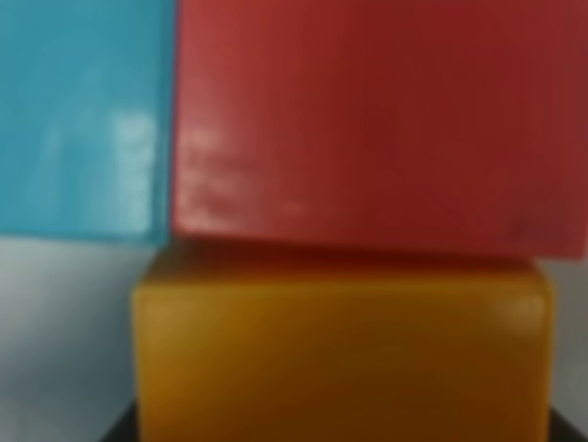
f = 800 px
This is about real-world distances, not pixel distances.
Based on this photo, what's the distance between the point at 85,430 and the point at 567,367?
6.9 centimeters.
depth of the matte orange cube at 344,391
8.8 centimeters.
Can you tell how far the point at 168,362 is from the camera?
8.7 centimeters.
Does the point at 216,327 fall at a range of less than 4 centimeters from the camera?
No.
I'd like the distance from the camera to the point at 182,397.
8.8 centimeters.
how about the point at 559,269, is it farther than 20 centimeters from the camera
No.
